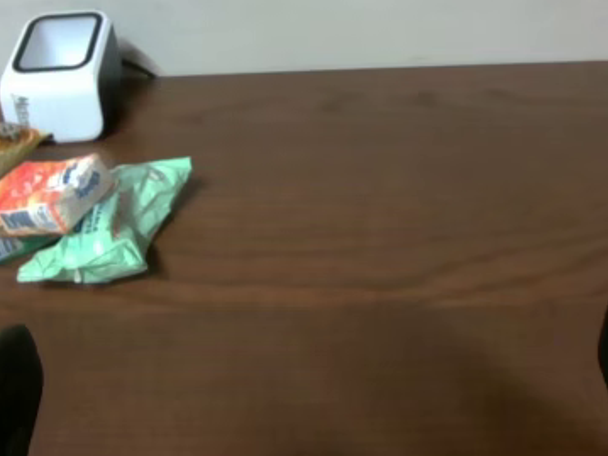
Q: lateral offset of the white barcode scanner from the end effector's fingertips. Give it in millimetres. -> 212 mm left
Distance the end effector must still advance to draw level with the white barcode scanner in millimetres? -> roughly 378 mm
